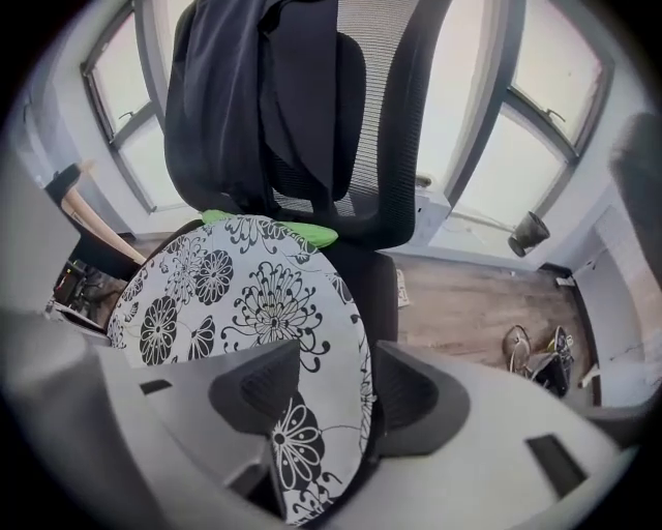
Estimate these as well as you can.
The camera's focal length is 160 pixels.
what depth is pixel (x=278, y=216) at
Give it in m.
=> 0.222 m
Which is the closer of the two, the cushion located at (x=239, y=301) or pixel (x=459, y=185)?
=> the cushion located at (x=239, y=301)
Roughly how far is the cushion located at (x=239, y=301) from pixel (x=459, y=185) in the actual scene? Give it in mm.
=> 1015 mm
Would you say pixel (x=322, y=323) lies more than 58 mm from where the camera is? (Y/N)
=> Y
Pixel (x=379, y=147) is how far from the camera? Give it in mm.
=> 128 mm
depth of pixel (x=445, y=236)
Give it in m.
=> 0.750 m
